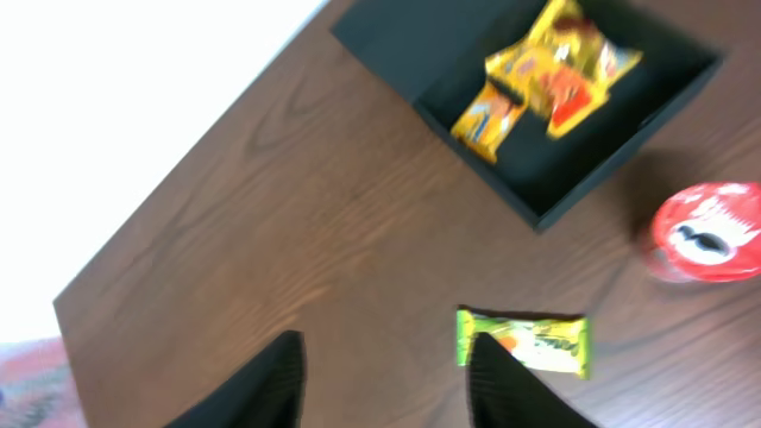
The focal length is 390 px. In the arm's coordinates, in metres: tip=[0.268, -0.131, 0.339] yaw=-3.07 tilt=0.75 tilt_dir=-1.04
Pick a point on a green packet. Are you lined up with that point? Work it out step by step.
Green packet: pixel (548, 344)
Spot straight below the gripper: (507, 308)
Error right in the picture ≈ 0.039 m
Error up in the picture ≈ -0.033 m
Picture right, in the arm's axes = (cos(yaw), sin(yaw)) = (cos(-3.07), sin(-3.07)) = (-0.997, -0.072)
Picture up, in the arm's axes = (-sin(yaw), cos(yaw)) = (0.072, -0.997)
Move = error right × picture right + error up × picture up = 0.039 × (-0.997, -0.072) + (-0.033) × (0.072, -0.997) = (-0.041, 0.030) m
Target = tip + move = (0.268, -0.131) + (-0.041, 0.030) = (0.227, -0.101) m
Length of the move = √((-0.041)² + 0.030²) = 0.051 m
Lined up (within 0.02 m)? 0.051 ≥ 0.02, so no
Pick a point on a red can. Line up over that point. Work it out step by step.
Red can: pixel (704, 239)
Spot straight below the gripper: (507, 308)
Error right in the picture ≈ 0.148 m
Error up in the picture ≈ 0.054 m
Picture right, in the arm's axes = (cos(yaw), sin(yaw)) = (cos(-3.07), sin(-3.07)) = (-0.997, -0.072)
Picture up, in the arm's axes = (-sin(yaw), cos(yaw)) = (0.072, -0.997)
Move = error right × picture right + error up × picture up = 0.148 × (-0.997, -0.072) + 0.054 × (0.072, -0.997) = (-0.144, -0.064) m
Target = tip + move = (0.268, -0.131) + (-0.144, -0.064) = (0.124, -0.195) m
Length of the move = √((-0.144)² + (-0.064)²) = 0.158 m
Lined up before the move (within 0.02 m)? 0.158 ≥ 0.02, so no
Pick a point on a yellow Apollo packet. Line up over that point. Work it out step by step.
Yellow Apollo packet: pixel (488, 120)
Spot straight below the gripper: (507, 308)
Error right in the picture ≈ -0.006 m
Error up in the picture ≈ 0.201 m
Picture right, in the arm's axes = (cos(yaw), sin(yaw)) = (cos(-3.07), sin(-3.07)) = (-0.997, -0.072)
Picture up, in the arm's axes = (-sin(yaw), cos(yaw)) = (0.072, -0.997)
Move = error right × picture right + error up × picture up = -0.006 × (-0.997, -0.072) + 0.201 × (0.072, -0.997) = (0.020, -0.200) m
Target = tip + move = (0.268, -0.131) + (0.020, -0.200) = (0.288, -0.331) m
Length of the move = √(0.020² + (-0.200)²) = 0.201 m
Lined up before the move (within 0.02 m)? 0.201 ≥ 0.02, so no
